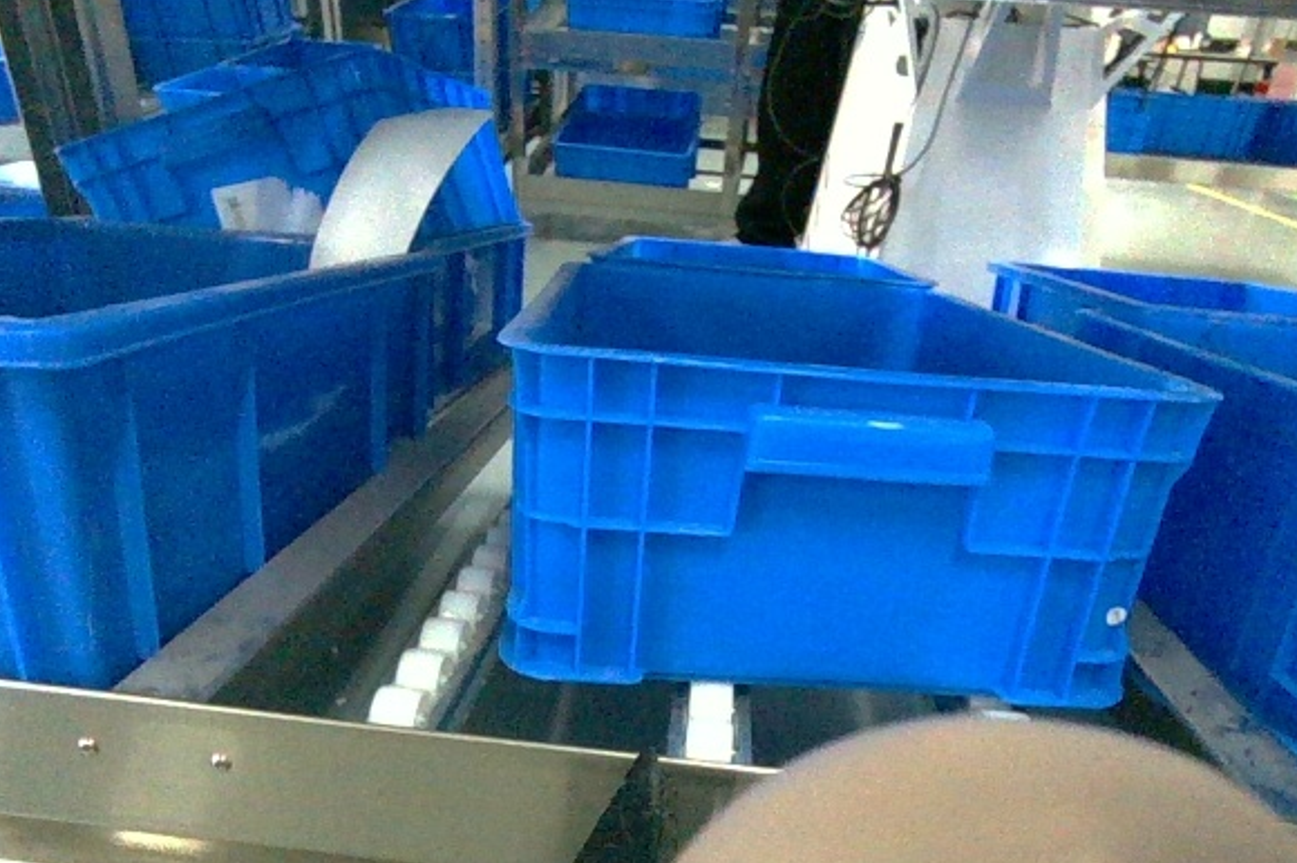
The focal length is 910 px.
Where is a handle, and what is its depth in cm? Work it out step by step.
Location: (877, 448)
Opposite edges: (751, 437), (991, 455)
Span in the image = sqrt((991 - 751)**2 + (455 - 437)**2) = 241 px
True span ~ 10.3 cm
Distance = focal length * true span / span in the image = 910 * 10.3 / 241 = 38.9 cm
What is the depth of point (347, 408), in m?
0.61
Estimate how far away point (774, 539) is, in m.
0.41
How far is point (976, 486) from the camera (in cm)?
40.4
